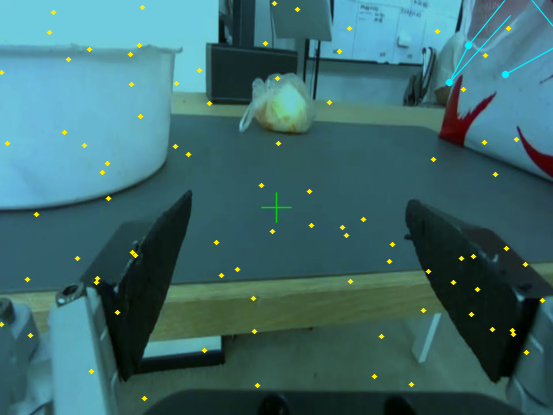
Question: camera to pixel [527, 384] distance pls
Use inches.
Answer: 3.0in.

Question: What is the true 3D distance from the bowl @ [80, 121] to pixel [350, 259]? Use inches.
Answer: 8.8in.

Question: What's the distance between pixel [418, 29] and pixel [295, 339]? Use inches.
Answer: 110.0in.

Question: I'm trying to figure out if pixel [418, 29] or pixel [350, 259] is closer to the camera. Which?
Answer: Pixel [350, 259].

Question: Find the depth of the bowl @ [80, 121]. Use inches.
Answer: 8.4in.

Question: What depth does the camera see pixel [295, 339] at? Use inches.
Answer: 46.6in.

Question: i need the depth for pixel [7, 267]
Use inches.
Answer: 7.1in.

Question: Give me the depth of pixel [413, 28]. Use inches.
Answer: 111.2in.

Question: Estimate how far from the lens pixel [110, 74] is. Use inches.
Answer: 8.4in.

